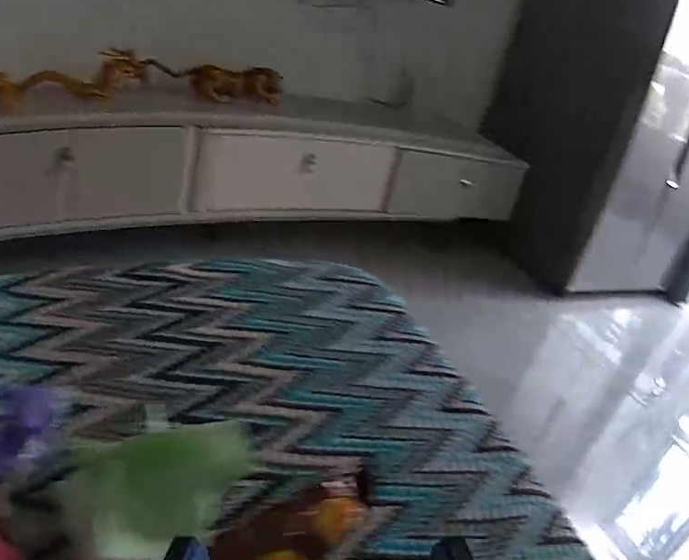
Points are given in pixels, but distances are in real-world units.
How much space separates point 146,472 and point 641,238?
7.009ft

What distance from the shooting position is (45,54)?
1.21m

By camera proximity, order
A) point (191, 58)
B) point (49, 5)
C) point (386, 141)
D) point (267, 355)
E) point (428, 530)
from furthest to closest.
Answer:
point (386, 141) > point (191, 58) > point (49, 5) > point (267, 355) > point (428, 530)

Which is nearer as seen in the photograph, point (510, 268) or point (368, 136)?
point (368, 136)

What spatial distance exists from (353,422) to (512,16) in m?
2.01

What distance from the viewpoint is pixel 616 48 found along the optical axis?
5.241 ft

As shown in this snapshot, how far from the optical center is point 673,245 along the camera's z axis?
2118mm

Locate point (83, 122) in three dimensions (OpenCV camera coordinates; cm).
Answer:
(-56.0, -37.2, 112.0)

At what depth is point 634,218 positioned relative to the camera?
1841mm

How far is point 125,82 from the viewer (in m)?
1.32

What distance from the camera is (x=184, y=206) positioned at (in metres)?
1.37

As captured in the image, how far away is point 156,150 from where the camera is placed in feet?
4.11

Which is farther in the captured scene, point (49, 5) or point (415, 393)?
point (49, 5)

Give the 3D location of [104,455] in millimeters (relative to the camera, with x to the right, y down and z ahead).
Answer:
(-103, 72, 217)

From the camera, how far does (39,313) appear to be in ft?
1.19

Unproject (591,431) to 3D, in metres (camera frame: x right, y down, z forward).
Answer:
(0.605, 0.342, 1.241)

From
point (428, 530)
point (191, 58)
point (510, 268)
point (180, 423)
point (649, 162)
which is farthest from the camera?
point (510, 268)

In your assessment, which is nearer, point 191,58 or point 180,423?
point 180,423

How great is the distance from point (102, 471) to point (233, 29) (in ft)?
4.89

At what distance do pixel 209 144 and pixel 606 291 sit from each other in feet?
5.26

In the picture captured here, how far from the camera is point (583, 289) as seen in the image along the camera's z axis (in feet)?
6.25

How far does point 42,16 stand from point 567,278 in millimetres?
1766

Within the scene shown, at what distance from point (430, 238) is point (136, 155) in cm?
109.0
